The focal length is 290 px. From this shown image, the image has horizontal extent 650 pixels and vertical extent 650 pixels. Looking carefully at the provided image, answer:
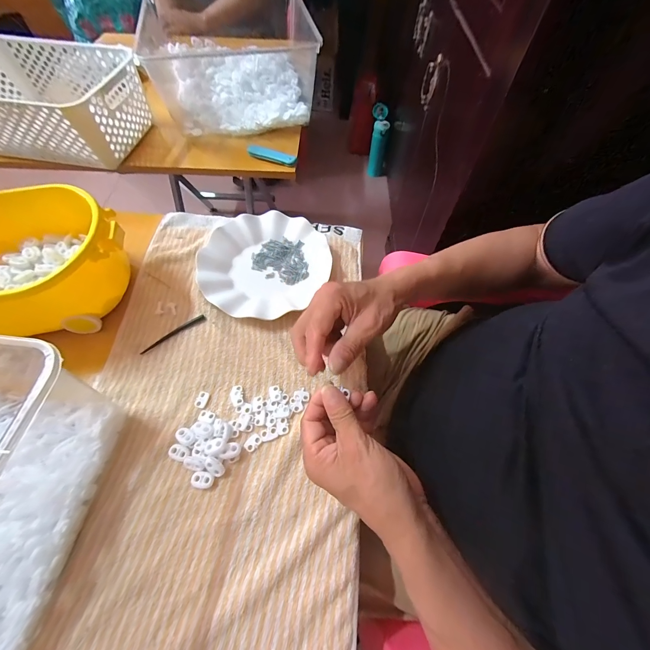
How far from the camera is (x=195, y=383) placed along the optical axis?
349 millimetres

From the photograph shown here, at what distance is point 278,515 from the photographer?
0.288 meters

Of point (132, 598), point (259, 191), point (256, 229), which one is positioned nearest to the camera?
point (132, 598)

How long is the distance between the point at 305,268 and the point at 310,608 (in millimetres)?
371

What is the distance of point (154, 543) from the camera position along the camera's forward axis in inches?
10.93

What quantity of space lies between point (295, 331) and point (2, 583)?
320mm

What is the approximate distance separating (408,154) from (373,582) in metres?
1.353

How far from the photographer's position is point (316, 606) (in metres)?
0.256

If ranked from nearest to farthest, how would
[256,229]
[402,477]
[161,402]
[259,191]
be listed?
[402,477], [161,402], [256,229], [259,191]

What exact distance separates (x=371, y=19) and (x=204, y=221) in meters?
1.343

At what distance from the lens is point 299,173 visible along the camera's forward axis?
4.626ft

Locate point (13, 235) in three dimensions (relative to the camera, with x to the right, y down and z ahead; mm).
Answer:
(-441, -126, 415)

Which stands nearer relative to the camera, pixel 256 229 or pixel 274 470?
pixel 274 470

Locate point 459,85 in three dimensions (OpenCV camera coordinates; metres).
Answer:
(0.260, -0.466, 0.569)

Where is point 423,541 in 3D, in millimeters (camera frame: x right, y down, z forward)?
(73, 161, 218)

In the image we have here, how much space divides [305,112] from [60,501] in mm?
703

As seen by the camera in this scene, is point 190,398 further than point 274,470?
Yes

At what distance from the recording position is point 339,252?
447 millimetres

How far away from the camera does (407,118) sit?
1.101 meters

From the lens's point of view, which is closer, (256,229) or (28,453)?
(28,453)

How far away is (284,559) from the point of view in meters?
0.265

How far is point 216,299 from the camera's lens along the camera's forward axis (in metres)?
0.384

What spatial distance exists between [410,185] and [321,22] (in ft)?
2.315
